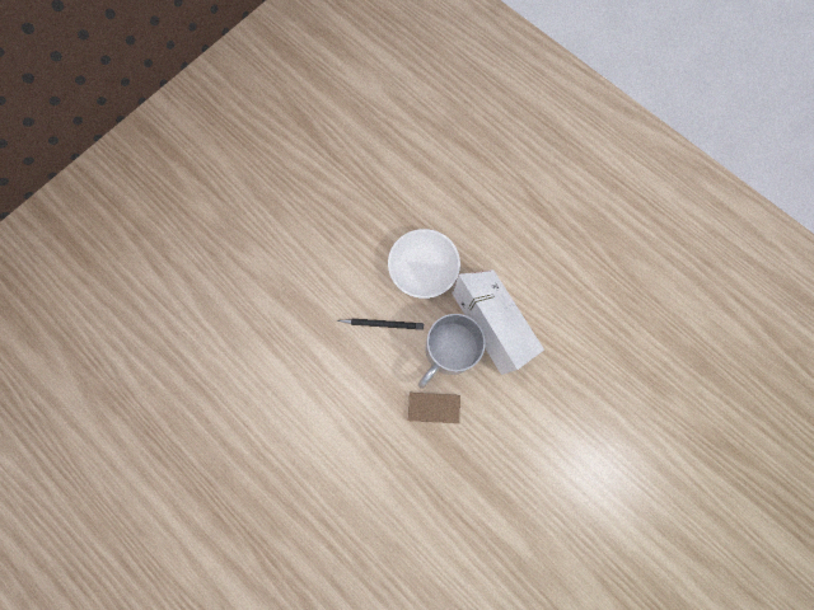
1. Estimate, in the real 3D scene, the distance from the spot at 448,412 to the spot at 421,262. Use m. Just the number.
0.21
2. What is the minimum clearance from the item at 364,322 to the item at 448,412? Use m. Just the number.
0.09
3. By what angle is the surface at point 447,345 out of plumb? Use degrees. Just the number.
90
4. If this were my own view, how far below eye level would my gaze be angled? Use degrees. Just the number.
78
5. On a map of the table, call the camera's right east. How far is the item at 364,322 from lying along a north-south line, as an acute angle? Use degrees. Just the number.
84
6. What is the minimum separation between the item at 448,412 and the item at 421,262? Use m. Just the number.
0.13
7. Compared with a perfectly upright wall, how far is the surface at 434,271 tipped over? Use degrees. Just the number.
88
